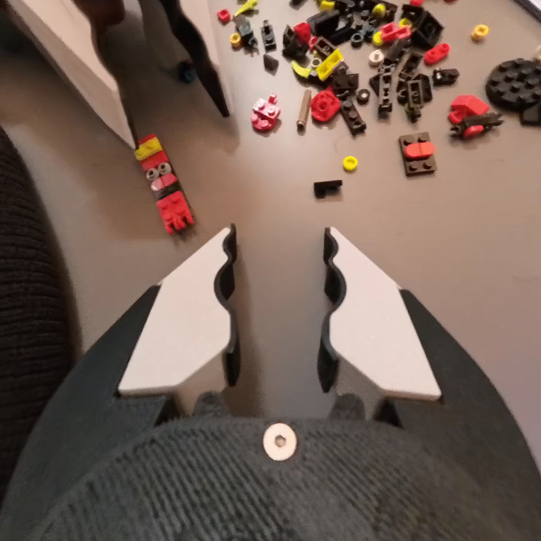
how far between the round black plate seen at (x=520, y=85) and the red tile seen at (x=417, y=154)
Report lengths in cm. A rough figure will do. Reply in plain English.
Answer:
The straight-line distance between the round black plate seen at (x=520, y=85) and the red tile seen at (x=417, y=154) is 7 cm.
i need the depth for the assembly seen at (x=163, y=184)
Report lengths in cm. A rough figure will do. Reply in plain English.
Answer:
Measured from the camera, the assembly seen at (x=163, y=184) is 17 cm away.
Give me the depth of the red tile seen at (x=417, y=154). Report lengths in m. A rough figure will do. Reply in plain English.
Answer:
In camera coordinates, the red tile seen at (x=417, y=154) has a depth of 0.15 m.
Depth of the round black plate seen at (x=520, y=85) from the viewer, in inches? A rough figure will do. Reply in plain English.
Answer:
In this image, the depth of the round black plate seen at (x=520, y=85) is roughly 6 in.
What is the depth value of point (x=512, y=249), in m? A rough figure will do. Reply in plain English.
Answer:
Point (x=512, y=249) appears at a camera distance of 0.14 m.
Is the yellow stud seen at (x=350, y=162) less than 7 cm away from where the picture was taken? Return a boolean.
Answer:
false
